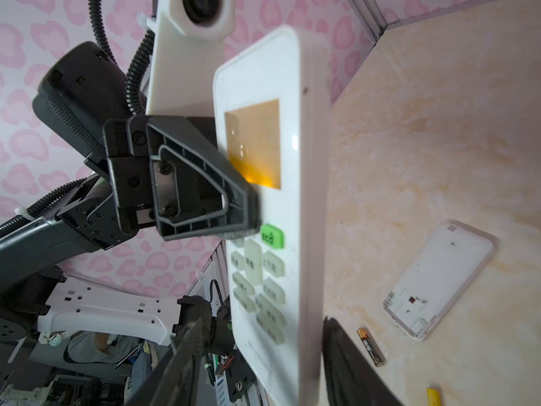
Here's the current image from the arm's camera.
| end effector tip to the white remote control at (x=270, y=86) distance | 88 mm |
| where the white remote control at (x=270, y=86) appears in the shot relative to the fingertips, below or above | above |
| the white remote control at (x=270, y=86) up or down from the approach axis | up |
